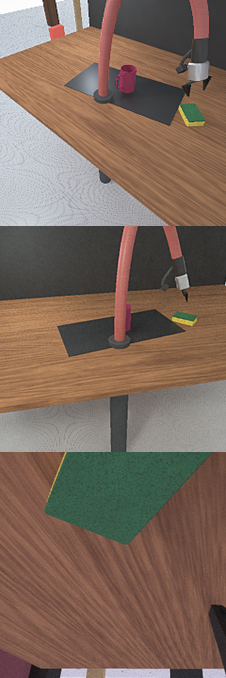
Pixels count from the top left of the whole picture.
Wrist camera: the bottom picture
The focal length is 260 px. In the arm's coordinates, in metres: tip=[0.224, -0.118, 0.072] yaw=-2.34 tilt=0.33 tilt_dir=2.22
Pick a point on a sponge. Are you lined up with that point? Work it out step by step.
Sponge: pixel (118, 489)
Going straight down, the gripper lands at: (112, 462)
Offset right in the image ≈ 0.003 m
Offset up in the image ≈ -0.019 m
Image right, in the arm's axes = (cos(yaw), sin(yaw)) = (cos(-2.34), sin(-2.34)) = (-0.696, -0.718)
Image up, in the arm's axes = (-sin(yaw), cos(yaw)) = (0.718, -0.696)
Move = offset right × image right + offset up × image up = 0.003 × (-0.696, -0.718) + (-0.019) × (0.718, -0.696) = (-0.016, 0.011) m
New position = tip + move = (0.224, -0.118) + (-0.016, 0.011) = (0.208, -0.107) m
Distance to move = √((-0.016)² + 0.011²) = 0.019 m
Lined up (within 0.02 m)? 0.019 < 0.02, so yes
